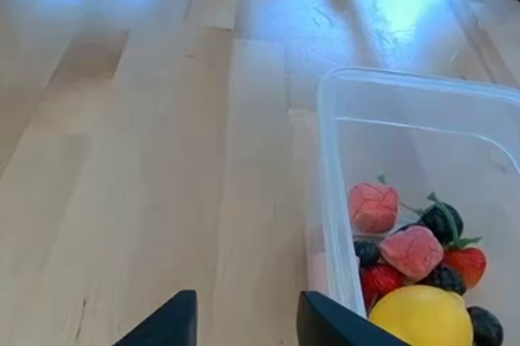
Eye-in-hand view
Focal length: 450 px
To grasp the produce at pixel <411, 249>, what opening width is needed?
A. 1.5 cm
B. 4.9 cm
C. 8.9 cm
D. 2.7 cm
D. 2.7 cm
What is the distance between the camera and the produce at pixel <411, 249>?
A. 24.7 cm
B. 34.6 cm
A. 24.7 cm
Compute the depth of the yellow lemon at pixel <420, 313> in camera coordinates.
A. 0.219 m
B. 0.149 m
A. 0.219 m
